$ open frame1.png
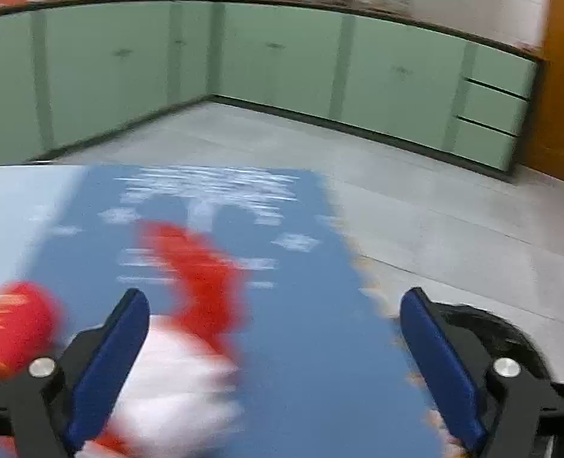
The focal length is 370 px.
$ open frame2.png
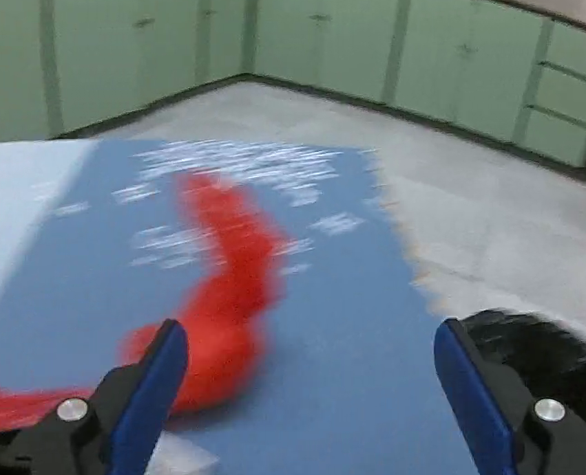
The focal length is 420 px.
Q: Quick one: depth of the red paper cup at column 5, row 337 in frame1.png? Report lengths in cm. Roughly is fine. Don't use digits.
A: sixteen centimetres
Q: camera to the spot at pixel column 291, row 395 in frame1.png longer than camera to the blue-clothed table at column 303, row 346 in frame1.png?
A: no
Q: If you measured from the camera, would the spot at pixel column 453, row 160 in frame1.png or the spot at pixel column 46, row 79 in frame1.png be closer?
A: the spot at pixel column 46, row 79 in frame1.png
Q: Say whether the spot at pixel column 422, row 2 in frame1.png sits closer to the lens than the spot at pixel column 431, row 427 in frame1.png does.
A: no
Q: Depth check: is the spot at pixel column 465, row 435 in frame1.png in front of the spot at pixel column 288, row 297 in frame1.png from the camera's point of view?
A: yes
